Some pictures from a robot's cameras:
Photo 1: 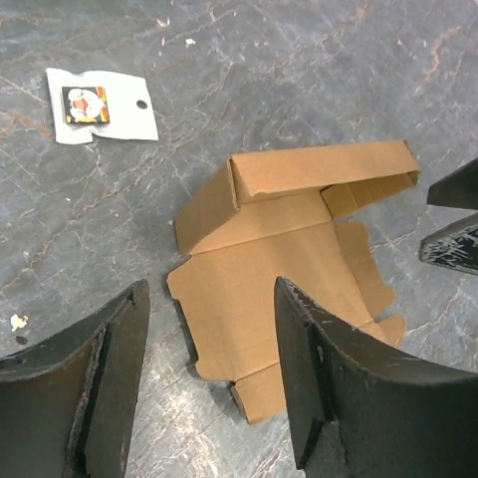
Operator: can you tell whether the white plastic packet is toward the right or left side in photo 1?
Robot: Left.
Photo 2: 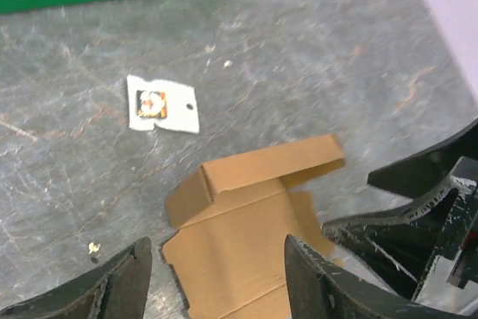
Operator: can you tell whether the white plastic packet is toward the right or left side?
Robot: Left.
